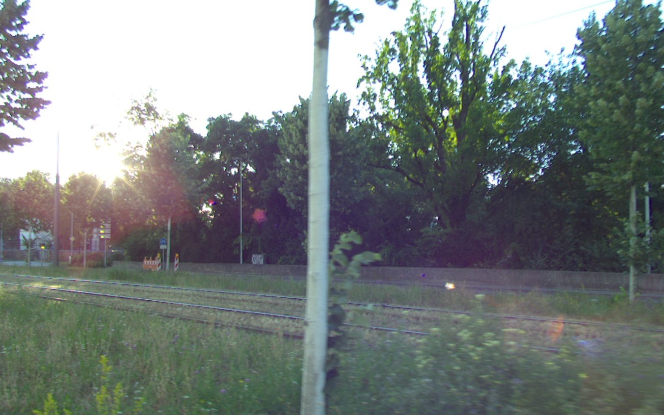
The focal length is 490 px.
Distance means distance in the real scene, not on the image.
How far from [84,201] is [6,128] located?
22516mm

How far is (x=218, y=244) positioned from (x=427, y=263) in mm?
19207

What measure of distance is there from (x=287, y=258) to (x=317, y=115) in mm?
31874

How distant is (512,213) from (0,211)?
43.6 metres

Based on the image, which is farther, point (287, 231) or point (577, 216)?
point (287, 231)

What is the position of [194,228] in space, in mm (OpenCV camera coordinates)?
(-12733, 1948, 44869)

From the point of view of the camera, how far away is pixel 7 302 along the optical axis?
1079 centimetres

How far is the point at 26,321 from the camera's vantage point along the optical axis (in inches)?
334

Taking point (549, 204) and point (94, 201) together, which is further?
point (94, 201)

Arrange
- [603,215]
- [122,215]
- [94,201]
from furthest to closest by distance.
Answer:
[122,215] → [94,201] → [603,215]

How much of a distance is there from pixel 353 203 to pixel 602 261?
12331 millimetres

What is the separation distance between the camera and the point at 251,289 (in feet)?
53.0

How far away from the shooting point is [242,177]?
4230 cm

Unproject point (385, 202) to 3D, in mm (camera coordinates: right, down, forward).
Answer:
(3418, -259, 31465)

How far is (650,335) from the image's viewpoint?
25.6 ft

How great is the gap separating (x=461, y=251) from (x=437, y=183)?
14.7 feet

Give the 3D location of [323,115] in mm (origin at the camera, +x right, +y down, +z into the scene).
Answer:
(-60, -581, 3237)

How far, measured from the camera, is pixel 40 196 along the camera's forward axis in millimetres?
37614

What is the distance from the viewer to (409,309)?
11.8m

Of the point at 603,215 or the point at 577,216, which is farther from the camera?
the point at 577,216

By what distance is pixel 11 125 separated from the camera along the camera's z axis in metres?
10.1

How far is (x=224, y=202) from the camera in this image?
131 ft

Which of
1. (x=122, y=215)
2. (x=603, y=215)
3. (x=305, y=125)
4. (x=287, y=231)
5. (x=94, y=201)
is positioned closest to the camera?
(x=305, y=125)
